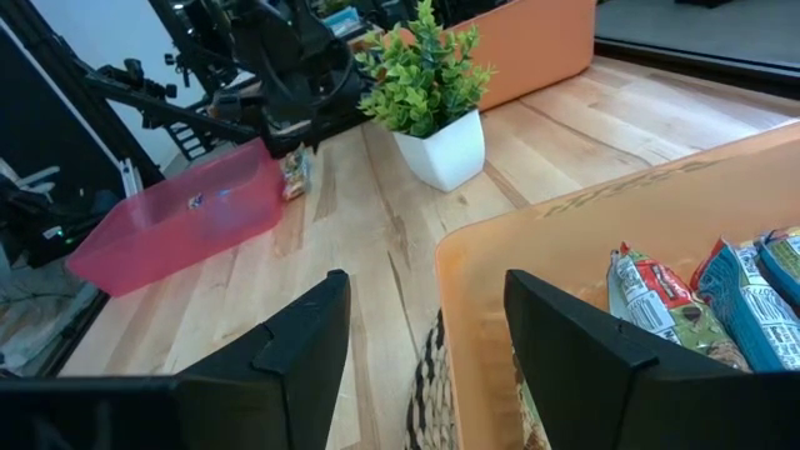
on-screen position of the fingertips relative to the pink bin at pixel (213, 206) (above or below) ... below
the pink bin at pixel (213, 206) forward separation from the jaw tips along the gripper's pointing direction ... 0.35 m
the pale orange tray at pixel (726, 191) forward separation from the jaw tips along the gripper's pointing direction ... 0.11 m
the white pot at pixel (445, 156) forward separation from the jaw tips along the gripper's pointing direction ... 0.29 m
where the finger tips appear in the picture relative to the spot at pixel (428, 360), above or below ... above
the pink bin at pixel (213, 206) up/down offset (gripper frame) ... down: 0.09 m
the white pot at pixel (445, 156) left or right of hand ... right
